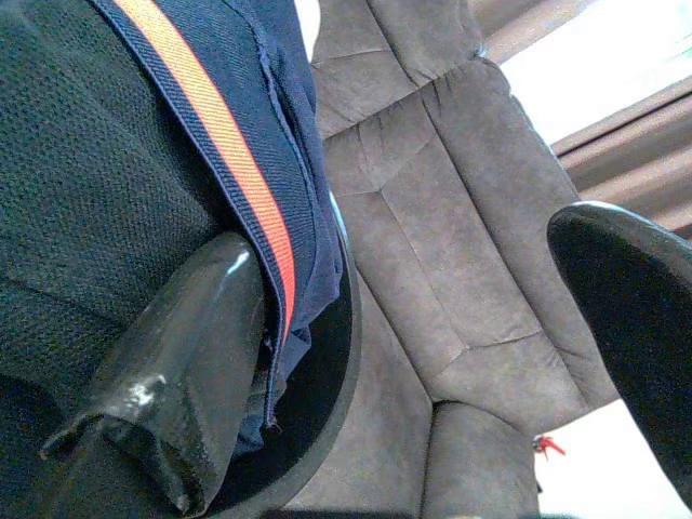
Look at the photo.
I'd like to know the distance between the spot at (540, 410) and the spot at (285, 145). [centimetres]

About 105.9cm, straight-line.

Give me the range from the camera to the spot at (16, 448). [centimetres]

Roughly 8.7cm from the viewpoint.

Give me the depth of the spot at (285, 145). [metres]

0.116m or so.

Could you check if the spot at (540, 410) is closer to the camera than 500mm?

no

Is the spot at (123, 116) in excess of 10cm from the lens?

no

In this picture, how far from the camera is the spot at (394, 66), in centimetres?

Somewhere near 89.3cm.

